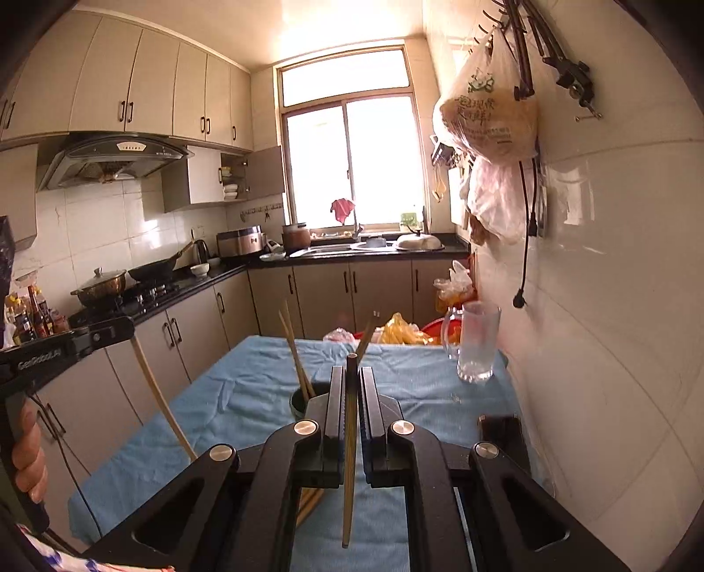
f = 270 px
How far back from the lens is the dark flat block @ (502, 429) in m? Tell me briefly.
Depth: 0.36 metres.
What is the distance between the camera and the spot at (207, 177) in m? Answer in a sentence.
I'd say 1.62 metres.
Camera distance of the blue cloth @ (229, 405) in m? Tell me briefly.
Close to 0.49 metres.
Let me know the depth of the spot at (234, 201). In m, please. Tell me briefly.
Estimated at 2.08 metres.
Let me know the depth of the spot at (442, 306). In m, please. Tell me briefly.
About 1.33 metres.
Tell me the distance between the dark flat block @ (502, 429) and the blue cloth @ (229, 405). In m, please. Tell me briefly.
Close to 0.52 metres.
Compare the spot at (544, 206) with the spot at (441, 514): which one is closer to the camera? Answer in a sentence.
It's the spot at (441, 514).
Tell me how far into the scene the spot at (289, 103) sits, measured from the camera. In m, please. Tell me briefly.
About 1.90 metres.
